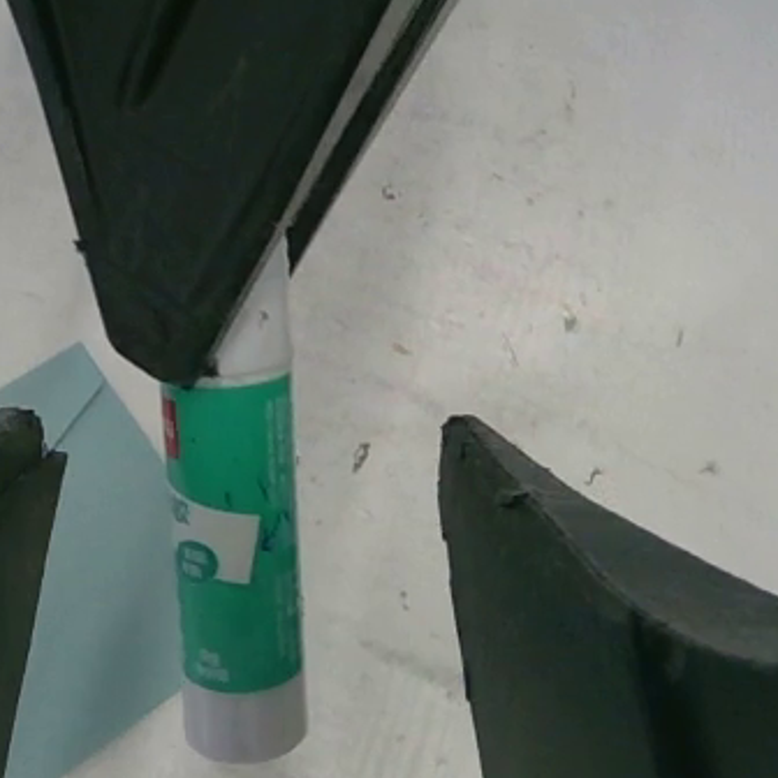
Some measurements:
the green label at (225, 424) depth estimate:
14 cm
